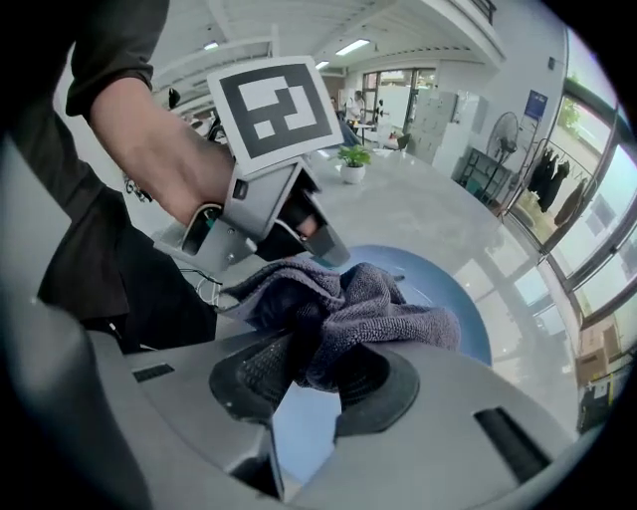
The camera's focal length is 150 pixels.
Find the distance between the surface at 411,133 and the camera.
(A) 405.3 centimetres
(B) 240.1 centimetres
B
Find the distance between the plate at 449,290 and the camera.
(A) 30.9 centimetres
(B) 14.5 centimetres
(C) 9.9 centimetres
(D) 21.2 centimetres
B
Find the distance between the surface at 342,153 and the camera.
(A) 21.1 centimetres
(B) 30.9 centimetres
B
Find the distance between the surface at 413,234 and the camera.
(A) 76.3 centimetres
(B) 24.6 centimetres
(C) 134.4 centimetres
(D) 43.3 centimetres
B
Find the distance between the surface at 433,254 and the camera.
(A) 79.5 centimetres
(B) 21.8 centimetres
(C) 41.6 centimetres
B
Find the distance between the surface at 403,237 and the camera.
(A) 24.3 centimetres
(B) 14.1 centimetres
A
